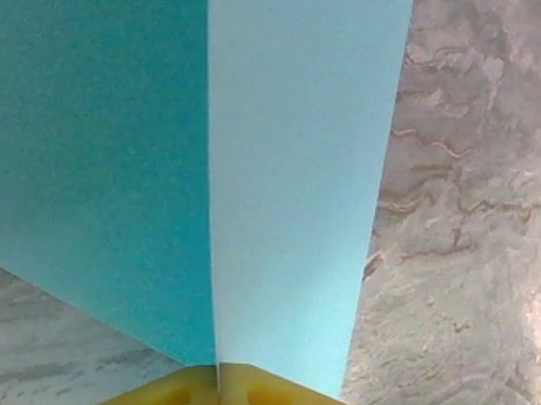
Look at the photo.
**Question:** depth from camera for the spot at (282, 12)
Measure in millimeters. Leave out the unit.
**Answer:** 80

**Question:** I'm trying to tell which is farther from the camera, the spot at (25, 331) or the sheet at (98, 57).
**Answer:** spot at (25, 331)

**Question:** Between the spot at (29, 107) and the spot at (540, 121), how much farther out is the latter? Measure in millimeters. Leave out the unit.
**Answer:** 146

**Question:** What depth would a depth sensor at the camera report for the spot at (231, 311)? Measure in millimeters. Leave out the unit.
**Answer:** 94

**Question:** Taking depth into account, what's the distance between the spot at (29, 107) and the sheet at (98, 57)? Measure in millimeters. Leave out the unit.
**Answer:** 16

**Question:** How far do you reckon the spot at (540, 121) is from the spot at (282, 12)? Measure in millimeters. Leave out the unit.
**Answer:** 177

**Question:** How far into the scene is the spot at (72, 367), counting from the camera? Measure in millimeters. Leave out the unit.
**Answer:** 129

**Question:** Give me the depth of the spot at (314, 269). Measure in millimeters. Leave out the unit.
**Answer:** 114

